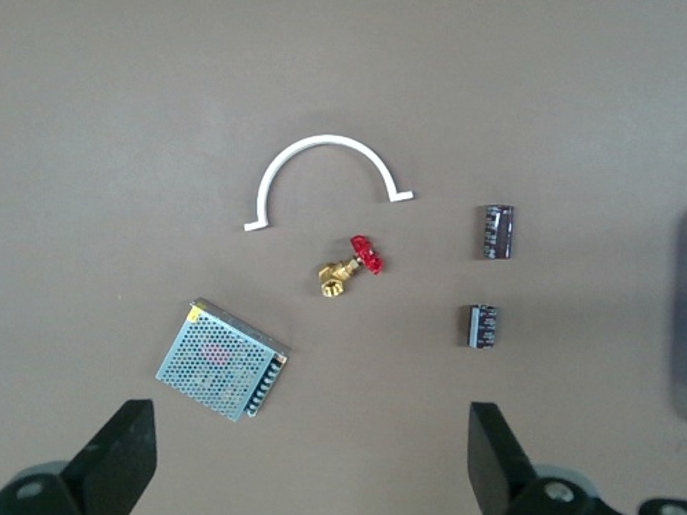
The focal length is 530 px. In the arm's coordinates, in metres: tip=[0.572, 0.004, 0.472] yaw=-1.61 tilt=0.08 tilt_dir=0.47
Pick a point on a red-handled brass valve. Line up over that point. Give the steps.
Red-handled brass valve: pixel (333, 273)
Spot straight below the gripper: (351, 276)
Offset right in the picture: about -0.021 m
Offset up in the picture: about 0.004 m
Picture right, in the arm's axes = (cos(yaw), sin(yaw)) = (cos(-1.61), sin(-1.61)) = (-0.039, -0.999)
Picture up, in the arm's axes = (-sin(yaw), cos(yaw)) = (0.999, -0.039)
Move = offset right * picture right + offset up * picture up = -0.021 * (-0.039, -0.999) + 0.004 * (0.999, -0.039) = (0.005, 0.021) m
Goal = tip + move = (0.572, 0.004) + (0.005, 0.021) = (0.577, 0.025) m
Distance to move = sqrt(0.005^2 + 0.021^2) = 0.022 m
Lined up before the move (within 0.02 m)? 0.022 >= 0.02, so no
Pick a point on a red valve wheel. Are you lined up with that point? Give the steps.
Red valve wheel: pixel (366, 253)
Spot straight below the gripper: (351, 276)
Offset right in the picture: about 0.017 m
Offset up in the picture: about 0.028 m
Picture right, in the arm's axes = (cos(yaw), sin(yaw)) = (cos(-1.61), sin(-1.61)) = (-0.039, -0.999)
Picture up, in the arm's axes = (-sin(yaw), cos(yaw)) = (0.999, -0.039)
Move = offset right * picture right + offset up * picture up = 0.017 * (-0.039, -0.999) + 0.028 * (0.999, -0.039) = (0.027, -0.018) m
Goal = tip + move = (0.572, 0.004) + (0.027, -0.018) = (0.599, -0.014) m
Distance to move = sqrt(0.027^2 + (-0.018)^2) = 0.032 m
Lined up (within 0.02 m)? 0.032 >= 0.02, so no
